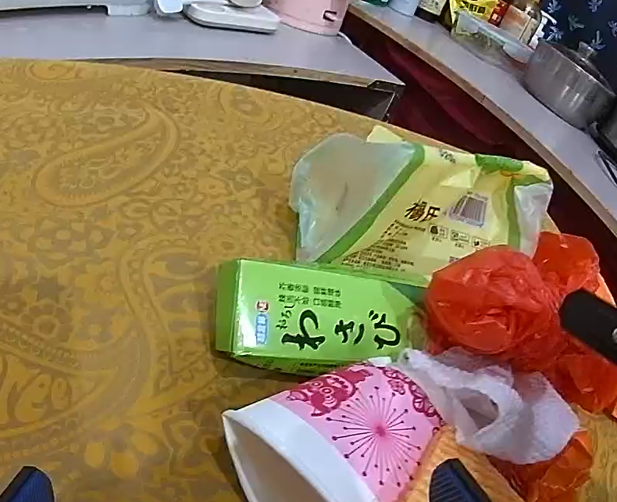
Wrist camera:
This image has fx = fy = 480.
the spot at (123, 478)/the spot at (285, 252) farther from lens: The spot at (285, 252)
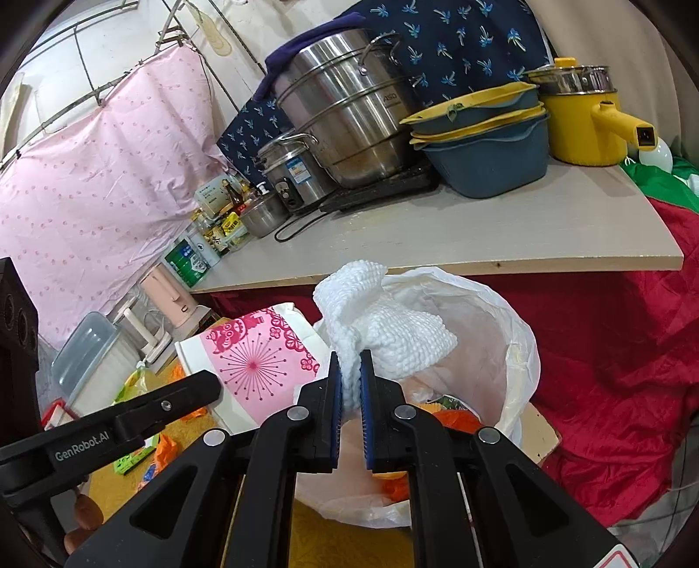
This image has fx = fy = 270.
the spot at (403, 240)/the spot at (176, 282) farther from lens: The spot at (176, 282)
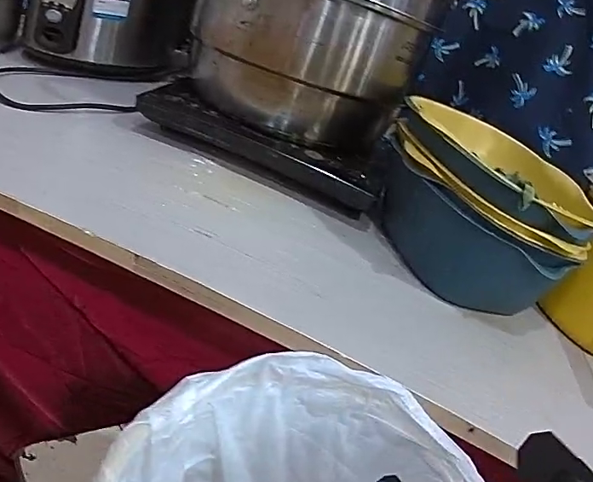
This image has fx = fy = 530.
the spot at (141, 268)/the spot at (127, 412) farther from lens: The spot at (127, 412)
